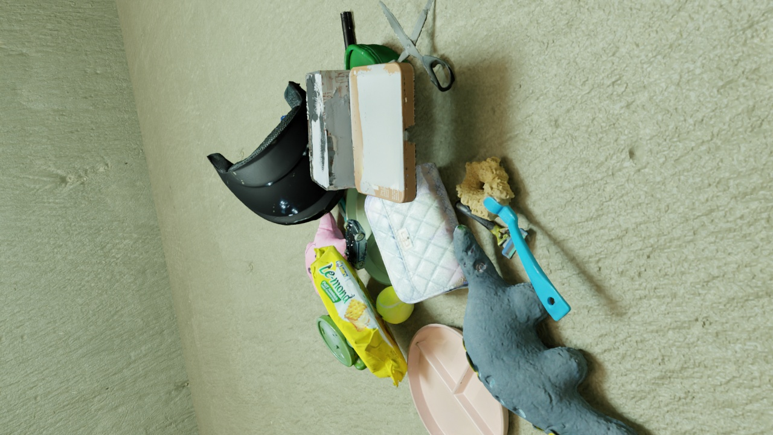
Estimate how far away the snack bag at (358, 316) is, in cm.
97.4
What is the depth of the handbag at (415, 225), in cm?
84.0
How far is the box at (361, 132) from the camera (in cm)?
79.1
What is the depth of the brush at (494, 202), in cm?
69.6
